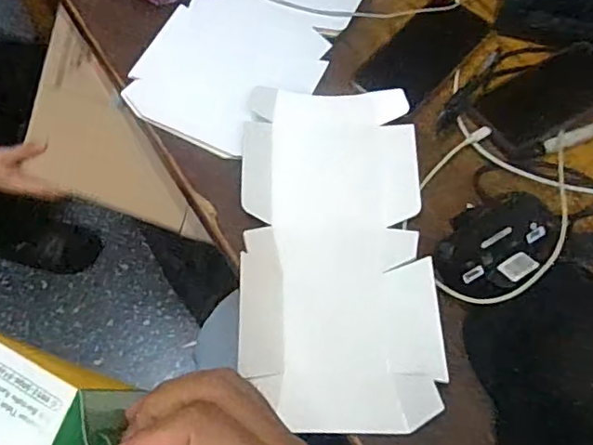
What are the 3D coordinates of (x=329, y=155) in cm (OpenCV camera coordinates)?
(3.3, -6.7, 56.3)

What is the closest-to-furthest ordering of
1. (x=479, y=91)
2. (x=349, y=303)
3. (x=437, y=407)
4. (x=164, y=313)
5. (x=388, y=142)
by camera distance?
(x=437, y=407) < (x=349, y=303) < (x=388, y=142) < (x=479, y=91) < (x=164, y=313)

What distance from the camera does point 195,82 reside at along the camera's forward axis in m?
0.598

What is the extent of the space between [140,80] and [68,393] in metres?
0.408

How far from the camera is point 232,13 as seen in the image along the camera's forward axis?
2.051ft

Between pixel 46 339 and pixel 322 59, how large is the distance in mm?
966

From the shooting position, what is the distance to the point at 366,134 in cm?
56.7

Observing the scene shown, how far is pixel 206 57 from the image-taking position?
605 mm

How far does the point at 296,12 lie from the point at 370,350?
0.379 meters

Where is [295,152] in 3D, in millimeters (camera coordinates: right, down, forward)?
(-2, -70, 561)

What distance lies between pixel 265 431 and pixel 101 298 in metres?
1.117

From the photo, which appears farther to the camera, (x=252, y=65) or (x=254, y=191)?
(x=252, y=65)

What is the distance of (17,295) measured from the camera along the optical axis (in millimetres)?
1285

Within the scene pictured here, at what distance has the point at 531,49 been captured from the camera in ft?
2.093

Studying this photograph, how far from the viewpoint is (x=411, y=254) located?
518 millimetres

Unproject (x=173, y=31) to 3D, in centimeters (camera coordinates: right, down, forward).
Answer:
(-13.8, -21.5, 61.1)

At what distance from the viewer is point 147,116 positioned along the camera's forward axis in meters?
0.581

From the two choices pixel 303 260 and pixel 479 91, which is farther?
pixel 479 91

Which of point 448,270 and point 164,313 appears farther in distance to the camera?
point 164,313

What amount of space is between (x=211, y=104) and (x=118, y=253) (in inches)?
32.59

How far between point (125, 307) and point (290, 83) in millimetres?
859

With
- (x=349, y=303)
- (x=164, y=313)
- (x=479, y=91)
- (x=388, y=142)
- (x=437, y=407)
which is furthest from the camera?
(x=164, y=313)

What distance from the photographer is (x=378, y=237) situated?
1.743ft
